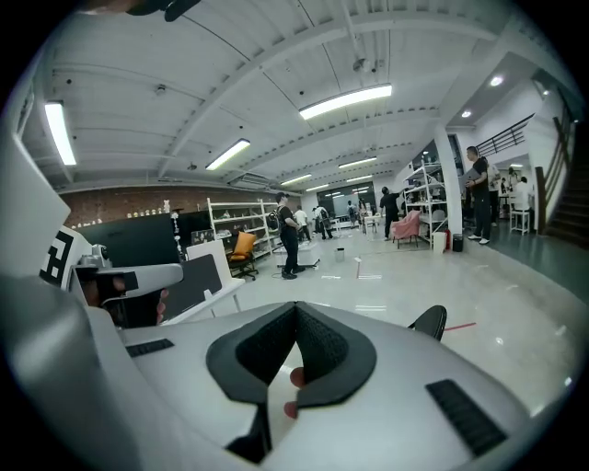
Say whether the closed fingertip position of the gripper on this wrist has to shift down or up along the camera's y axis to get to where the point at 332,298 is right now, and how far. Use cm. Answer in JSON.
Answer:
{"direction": "down", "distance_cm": 81.1}

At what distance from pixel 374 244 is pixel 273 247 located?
11.667ft

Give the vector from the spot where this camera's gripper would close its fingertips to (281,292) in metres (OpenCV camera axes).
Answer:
(-0.259, 0.892, 2.016)

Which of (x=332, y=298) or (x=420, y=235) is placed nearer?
(x=332, y=298)

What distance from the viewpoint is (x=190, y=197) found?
3.041m

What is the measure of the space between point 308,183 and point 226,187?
291.8cm

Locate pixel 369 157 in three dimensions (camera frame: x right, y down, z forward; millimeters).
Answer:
(2163, -2304, 3633)

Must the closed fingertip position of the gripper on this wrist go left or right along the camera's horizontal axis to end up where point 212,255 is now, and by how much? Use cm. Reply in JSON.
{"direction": "left", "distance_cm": 50.9}

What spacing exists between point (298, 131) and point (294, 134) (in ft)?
0.527

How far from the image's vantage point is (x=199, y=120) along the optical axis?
1.305 metres

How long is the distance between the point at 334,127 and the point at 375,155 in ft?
7.027

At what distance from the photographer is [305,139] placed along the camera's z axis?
9.017 ft

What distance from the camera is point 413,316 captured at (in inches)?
40.45

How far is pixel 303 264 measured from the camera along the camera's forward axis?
3.043 m

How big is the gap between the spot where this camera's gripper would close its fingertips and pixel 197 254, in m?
0.859

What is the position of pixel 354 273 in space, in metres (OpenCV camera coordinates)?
(1.000, 0.698, 2.300)

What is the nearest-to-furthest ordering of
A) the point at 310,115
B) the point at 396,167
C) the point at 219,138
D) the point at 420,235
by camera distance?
the point at 310,115, the point at 219,138, the point at 420,235, the point at 396,167

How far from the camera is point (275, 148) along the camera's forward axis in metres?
3.067

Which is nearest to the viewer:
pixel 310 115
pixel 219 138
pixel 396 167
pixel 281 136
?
pixel 310 115

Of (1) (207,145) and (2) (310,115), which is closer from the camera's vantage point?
(2) (310,115)

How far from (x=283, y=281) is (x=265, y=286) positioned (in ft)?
1.172

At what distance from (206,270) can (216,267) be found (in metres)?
0.085

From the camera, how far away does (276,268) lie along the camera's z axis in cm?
330.9

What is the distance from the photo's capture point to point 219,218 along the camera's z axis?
355.5 cm

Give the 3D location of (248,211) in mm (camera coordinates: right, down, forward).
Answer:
(-1708, -802, 4694)

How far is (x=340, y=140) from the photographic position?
3.082 m

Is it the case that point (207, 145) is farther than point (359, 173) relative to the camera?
No
